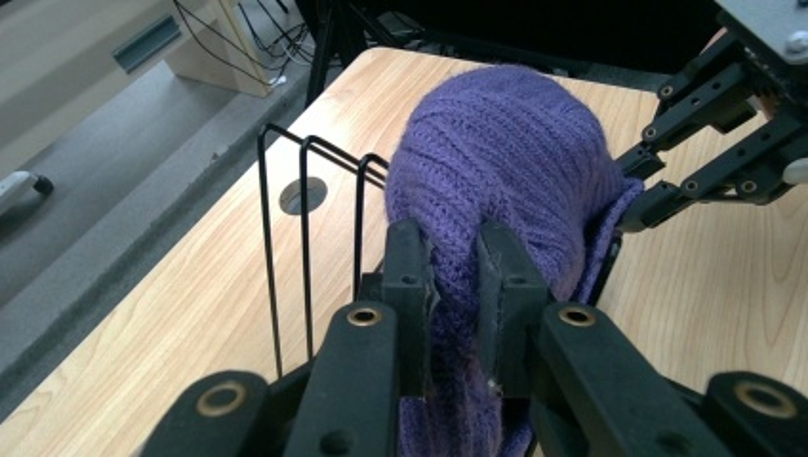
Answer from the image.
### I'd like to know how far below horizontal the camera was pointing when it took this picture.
around 53°

